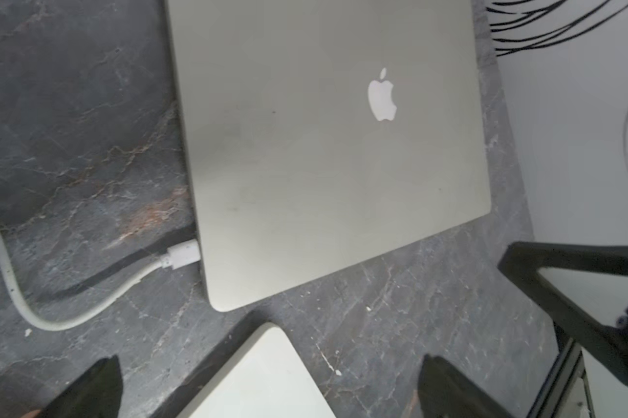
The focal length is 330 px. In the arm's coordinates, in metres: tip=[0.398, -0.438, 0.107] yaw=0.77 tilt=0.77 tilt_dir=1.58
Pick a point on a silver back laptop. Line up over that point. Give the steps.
Silver back laptop: pixel (309, 103)
Spot straight below the gripper: (168, 298)
Error right in the picture ≈ 0.084 m
Error up in the picture ≈ 0.107 m
Picture right, in the arm's axes = (cos(yaw), sin(yaw)) = (cos(0.77), sin(0.77)) = (0.718, 0.696)
Picture up, in the arm's axes = (-sin(yaw), cos(yaw)) = (-0.696, 0.718)
Move = error right · picture right + error up · picture up = 0.084 · (0.718, 0.696) + 0.107 · (-0.696, 0.718) = (-0.014, 0.135) m
Target = tip + move = (0.398, -0.438) + (-0.014, 0.135) = (0.384, -0.303) m
Length of the move = √((-0.014)² + 0.135²) = 0.136 m
Lined up before the move (within 0.02 m)? 0.136 ≥ 0.02, so no
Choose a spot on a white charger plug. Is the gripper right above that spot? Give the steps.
White charger plug: pixel (183, 253)
Spot straight below the gripper: (168, 298)
Error right in the picture ≈ 0.004 m
Error up in the picture ≈ 0.023 m
Picture right, in the arm's axes = (cos(yaw), sin(yaw)) = (cos(0.77), sin(0.77)) = (0.718, 0.696)
Picture up, in the arm's axes = (-sin(yaw), cos(yaw)) = (-0.696, 0.718)
Move = error right · picture right + error up · picture up = 0.004 · (0.718, 0.696) + 0.023 · (-0.696, 0.718) = (-0.013, 0.019) m
Target = tip + move = (0.398, -0.438) + (-0.013, 0.019) = (0.385, -0.419) m
Length of the move = √((-0.013)² + 0.019²) = 0.023 m
Lined up (within 0.02 m)? 0.023 ≥ 0.02, so no
